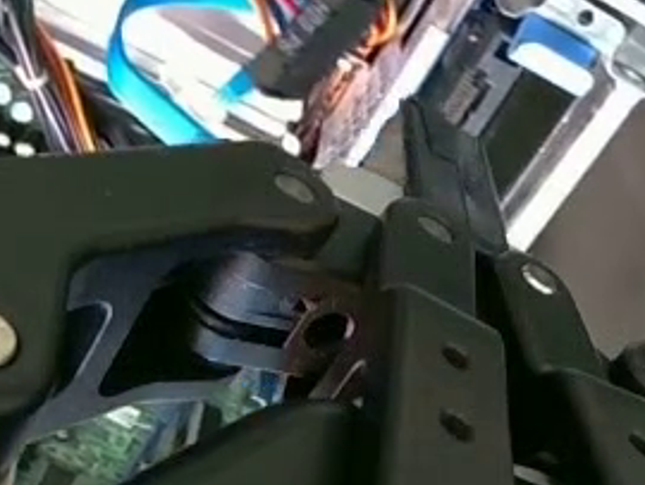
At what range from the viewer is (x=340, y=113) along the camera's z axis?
264 mm

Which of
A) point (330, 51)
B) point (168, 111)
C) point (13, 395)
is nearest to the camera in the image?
point (13, 395)

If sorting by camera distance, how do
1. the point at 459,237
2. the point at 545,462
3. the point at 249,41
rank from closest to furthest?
the point at 545,462, the point at 459,237, the point at 249,41

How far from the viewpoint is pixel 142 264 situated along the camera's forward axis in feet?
0.32

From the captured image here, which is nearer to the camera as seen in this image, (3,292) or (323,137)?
(3,292)

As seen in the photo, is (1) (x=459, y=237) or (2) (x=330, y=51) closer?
(1) (x=459, y=237)

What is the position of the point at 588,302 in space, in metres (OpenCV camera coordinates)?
(0.084, 0.019, 0.296)

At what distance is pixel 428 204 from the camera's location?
136 mm

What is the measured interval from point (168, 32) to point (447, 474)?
0.29m

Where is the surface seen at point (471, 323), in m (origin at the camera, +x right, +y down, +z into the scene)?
(0.016, 0.009, 0.102)

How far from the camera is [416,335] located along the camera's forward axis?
94mm

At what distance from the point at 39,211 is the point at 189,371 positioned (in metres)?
0.03

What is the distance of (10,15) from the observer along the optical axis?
0.27 m

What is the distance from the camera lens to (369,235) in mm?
124

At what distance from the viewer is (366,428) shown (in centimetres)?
8.5

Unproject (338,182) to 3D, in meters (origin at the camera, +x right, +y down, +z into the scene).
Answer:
(0.002, -0.008, 0.130)

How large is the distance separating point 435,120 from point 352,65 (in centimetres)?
10.9

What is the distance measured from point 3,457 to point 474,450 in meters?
0.04

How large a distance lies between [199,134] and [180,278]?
0.227 ft

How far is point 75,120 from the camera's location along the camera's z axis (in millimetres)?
291

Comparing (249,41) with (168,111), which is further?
(249,41)

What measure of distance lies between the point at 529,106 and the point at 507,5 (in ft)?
0.07

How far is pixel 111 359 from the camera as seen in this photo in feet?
0.34
